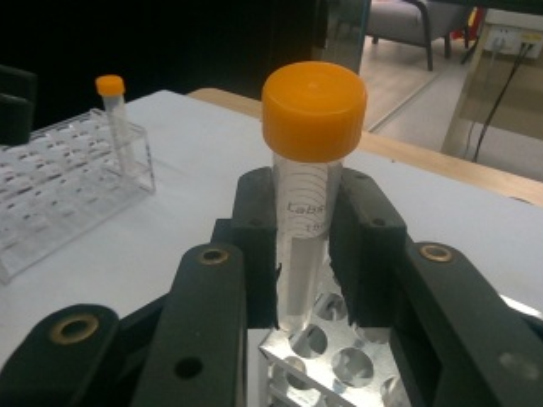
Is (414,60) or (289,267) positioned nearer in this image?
(289,267)

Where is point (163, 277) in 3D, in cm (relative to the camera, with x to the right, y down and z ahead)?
(-8.7, 5.9, 29.8)

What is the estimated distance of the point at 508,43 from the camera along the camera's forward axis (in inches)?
49.13

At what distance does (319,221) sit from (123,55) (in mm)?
1101

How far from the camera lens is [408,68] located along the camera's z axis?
10.430 ft

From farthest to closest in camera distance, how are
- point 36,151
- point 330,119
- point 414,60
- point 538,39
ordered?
point 414,60 → point 538,39 → point 36,151 → point 330,119

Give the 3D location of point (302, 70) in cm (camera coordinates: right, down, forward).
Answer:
(0.6, -2.4, 6.7)

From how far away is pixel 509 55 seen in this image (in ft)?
4.14

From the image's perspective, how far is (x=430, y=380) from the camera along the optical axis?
6.5 cm

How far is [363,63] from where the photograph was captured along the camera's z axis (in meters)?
3.23

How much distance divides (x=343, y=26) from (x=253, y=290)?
5.907ft

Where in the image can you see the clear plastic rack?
(26, 199)

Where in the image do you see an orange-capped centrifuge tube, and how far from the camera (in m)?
(307, 180), 0.074 m

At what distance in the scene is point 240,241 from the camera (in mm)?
76

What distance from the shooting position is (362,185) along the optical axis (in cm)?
9.0

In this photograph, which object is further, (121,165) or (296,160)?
(121,165)

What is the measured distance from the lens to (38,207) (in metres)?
0.29

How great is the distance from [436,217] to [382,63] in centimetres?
326.4

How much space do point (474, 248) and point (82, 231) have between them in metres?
0.36
